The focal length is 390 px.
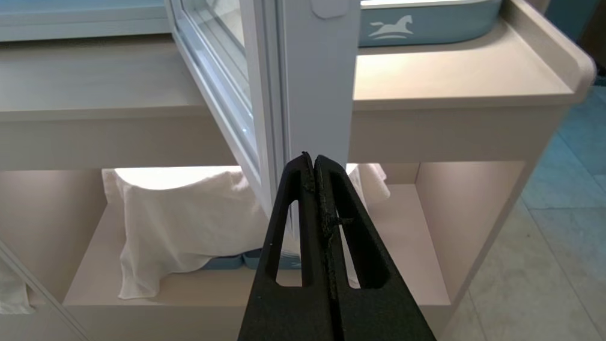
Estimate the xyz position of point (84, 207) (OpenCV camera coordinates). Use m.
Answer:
(-0.517, 0.086, 0.894)

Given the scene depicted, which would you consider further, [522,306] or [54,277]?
[522,306]

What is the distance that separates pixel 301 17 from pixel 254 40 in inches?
0.98

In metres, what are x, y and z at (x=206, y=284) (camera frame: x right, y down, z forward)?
(-0.209, 0.245, 0.821)

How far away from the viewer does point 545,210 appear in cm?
146.9

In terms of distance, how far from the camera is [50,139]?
1.547 feet

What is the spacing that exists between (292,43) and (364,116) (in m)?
0.286

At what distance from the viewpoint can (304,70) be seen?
194 millimetres

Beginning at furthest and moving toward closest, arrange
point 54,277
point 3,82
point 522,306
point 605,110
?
point 605,110
point 522,306
point 54,277
point 3,82

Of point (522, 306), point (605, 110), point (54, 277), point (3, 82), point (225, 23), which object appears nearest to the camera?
point (225, 23)

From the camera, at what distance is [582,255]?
1.342 m

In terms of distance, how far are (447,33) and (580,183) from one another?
136.2cm

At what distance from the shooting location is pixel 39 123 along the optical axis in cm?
45.5

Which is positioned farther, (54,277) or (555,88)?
(54,277)

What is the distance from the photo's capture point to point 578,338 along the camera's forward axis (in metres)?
1.157

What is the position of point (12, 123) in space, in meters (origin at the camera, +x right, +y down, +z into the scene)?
(-0.352, -0.057, 0.454)

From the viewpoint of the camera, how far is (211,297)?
80.4 cm

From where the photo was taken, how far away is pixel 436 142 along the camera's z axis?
498 mm

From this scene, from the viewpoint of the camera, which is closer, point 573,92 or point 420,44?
point 573,92

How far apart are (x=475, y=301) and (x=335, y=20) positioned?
1.261 m

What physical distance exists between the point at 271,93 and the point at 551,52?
1.452 feet

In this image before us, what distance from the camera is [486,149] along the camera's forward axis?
1.695ft

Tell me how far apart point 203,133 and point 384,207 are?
62.3cm
